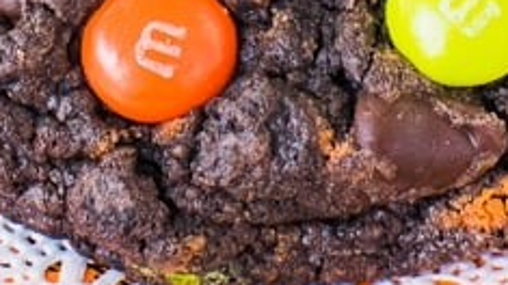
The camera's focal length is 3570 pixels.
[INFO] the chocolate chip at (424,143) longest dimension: 1.2 centimeters
